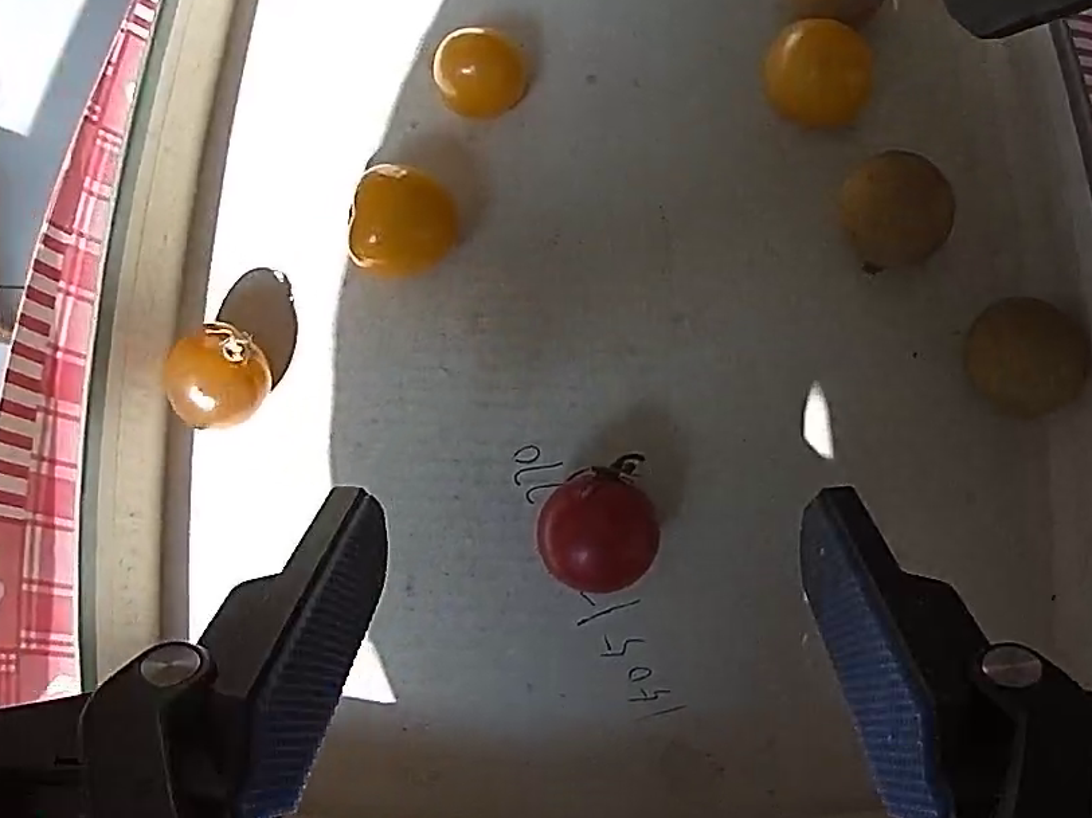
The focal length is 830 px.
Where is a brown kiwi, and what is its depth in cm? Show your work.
Location: (893, 203)
Edges: (872, 157), (924, 260)
Apparent size = √((924 - 872)² + (260 - 157)²) = 115 px
Actual size ≈ 2.4 cm
Distance from the camera = focal length · actual size / apparent size = 830 · 2.4 / 115 = 17.3 cm
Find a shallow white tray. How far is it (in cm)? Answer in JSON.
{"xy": [654, 282], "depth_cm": 17.5}
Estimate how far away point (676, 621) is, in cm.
15.5
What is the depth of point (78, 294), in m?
0.16
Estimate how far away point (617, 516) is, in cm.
14.6
